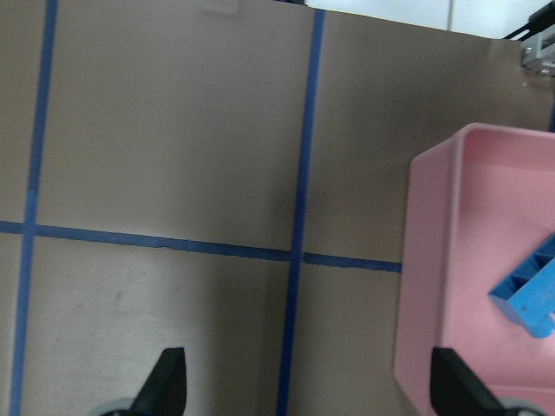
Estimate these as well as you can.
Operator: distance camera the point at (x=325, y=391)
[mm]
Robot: 386
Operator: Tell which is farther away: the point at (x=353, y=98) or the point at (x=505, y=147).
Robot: point at (x=353, y=98)
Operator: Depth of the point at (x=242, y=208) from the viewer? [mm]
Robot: 377
